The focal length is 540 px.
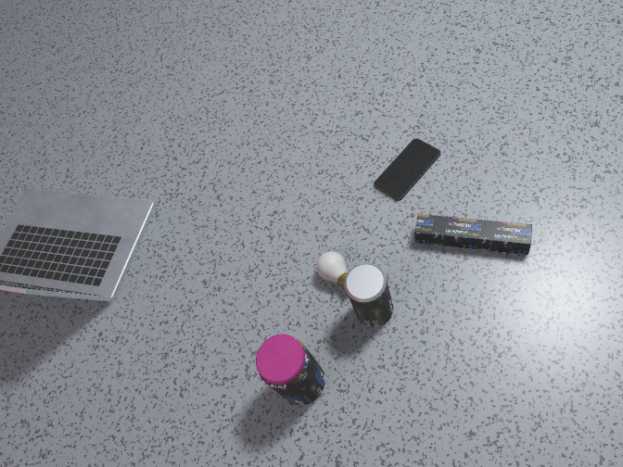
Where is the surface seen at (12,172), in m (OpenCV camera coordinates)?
(-0.706, -0.144, 1.313)

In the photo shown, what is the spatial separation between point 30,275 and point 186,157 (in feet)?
1.307

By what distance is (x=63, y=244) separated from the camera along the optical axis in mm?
1149

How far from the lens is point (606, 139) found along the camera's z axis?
988mm

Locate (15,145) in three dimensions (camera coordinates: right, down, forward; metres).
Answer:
(-0.725, -0.217, 1.360)

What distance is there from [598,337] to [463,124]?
0.489 metres

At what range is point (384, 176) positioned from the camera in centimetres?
105.3

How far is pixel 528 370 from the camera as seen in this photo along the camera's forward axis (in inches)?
32.30

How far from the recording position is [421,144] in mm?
1072

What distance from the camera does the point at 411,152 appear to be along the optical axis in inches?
42.02

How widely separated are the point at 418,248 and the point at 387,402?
0.917 ft

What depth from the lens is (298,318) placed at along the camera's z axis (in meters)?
0.956

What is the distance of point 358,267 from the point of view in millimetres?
841

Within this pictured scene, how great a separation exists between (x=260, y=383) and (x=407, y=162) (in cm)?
50.3

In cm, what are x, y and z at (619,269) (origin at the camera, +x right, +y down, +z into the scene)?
(51.3, 6.0, 86.3)

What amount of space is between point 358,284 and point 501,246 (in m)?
0.274

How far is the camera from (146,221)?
1.137 meters

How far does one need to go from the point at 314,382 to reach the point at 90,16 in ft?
4.239
